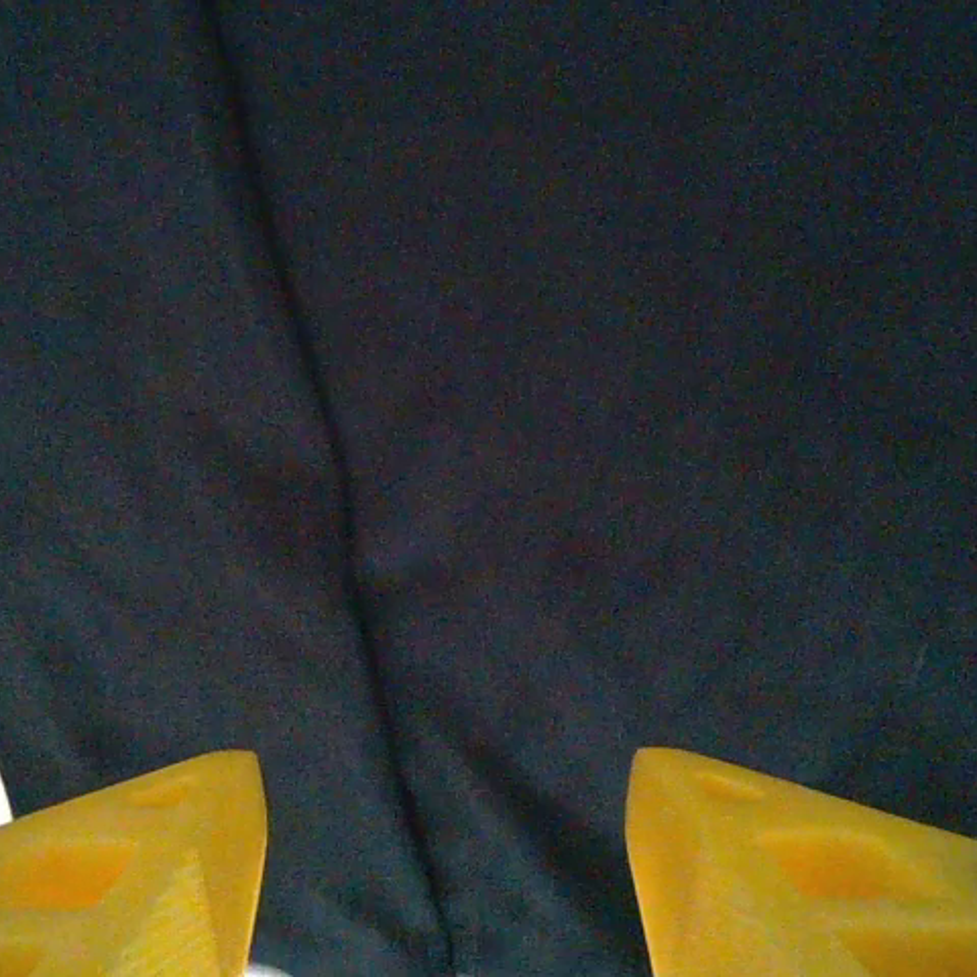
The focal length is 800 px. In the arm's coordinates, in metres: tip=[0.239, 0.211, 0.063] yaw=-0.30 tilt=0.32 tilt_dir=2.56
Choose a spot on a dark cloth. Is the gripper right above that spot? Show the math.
Dark cloth: at (461, 408)
Going straight down, the gripper lands at: (533, 588)
Gap right in the image ≈ -0.012 m
Gap up in the image ≈ 0.032 m
Image right, in the arm's axes = (cos(yaw), sin(yaw)) = (cos(-0.30), sin(-0.30)) = (0.955, -0.296)
Image up, in the arm's axes = (-sin(yaw), cos(yaw)) = (0.296, 0.955)
Move = gap right × image right + gap up × image up = -0.012 × (0.955, -0.296) + 0.032 × (0.296, 0.955) = (-0.002, 0.034) m
New position = tip + move = (0.239, 0.211) + (-0.002, 0.034) = (0.237, 0.245) m
Length of the move = √((-0.002)² + 0.034²) = 0.034 m
Lined up (within 0.02 m)? 0.034 ≥ 0.02, so no
